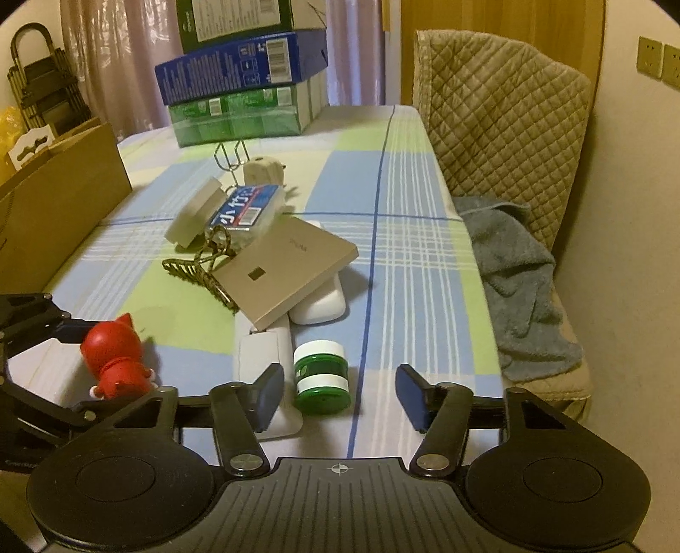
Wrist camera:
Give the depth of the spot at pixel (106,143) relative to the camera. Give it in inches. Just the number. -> 13
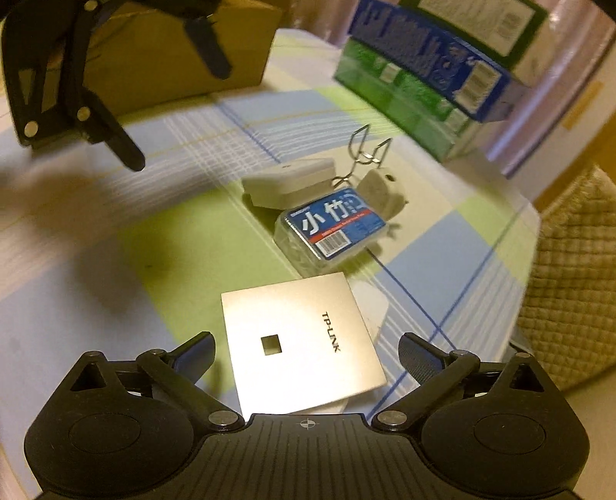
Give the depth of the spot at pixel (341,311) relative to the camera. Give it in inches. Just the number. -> 7
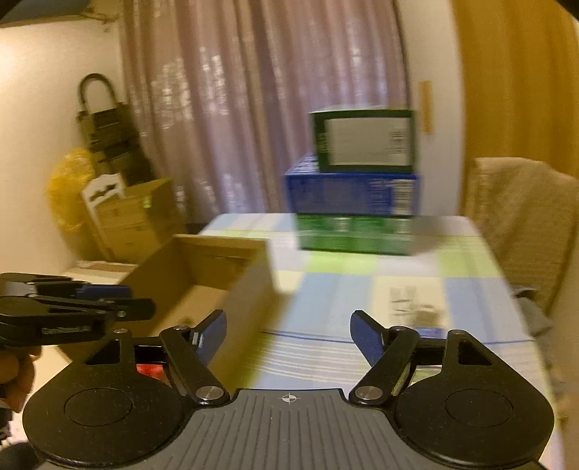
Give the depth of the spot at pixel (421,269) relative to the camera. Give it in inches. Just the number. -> 20
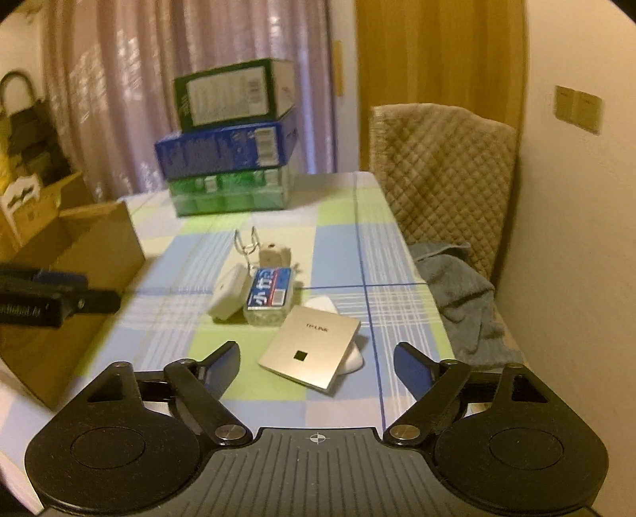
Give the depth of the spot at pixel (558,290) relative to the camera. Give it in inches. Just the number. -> 23
